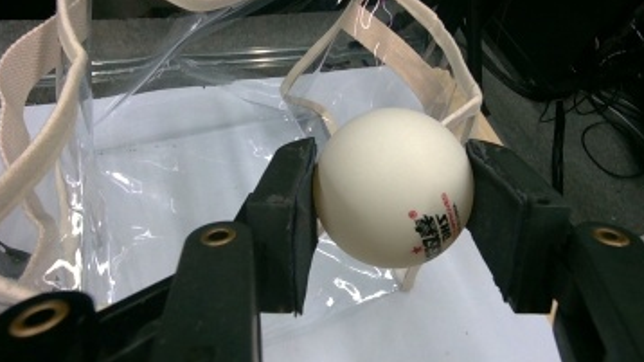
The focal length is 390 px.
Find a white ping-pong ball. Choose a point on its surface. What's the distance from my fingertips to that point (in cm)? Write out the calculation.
Where the fingertips would meet: pixel (390, 170), depth ≈ 11.2 cm
White ping-pong ball: pixel (393, 184), depth ≈ 8.2 cm
Ahead = object depth − fingertip depth = 8.2 − 11.2 = -3.0 cm
Right of the fingertips ≈ -0.2 cm
Down from the fingertips ≈ 0.1 cm
Distance = √(ahead² + right² + down²) = √((-3.0)² + (-0.2)² + 0.1²) = 3.0 cm
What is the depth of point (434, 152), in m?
0.086
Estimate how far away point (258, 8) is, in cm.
30.7
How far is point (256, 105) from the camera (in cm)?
41.9
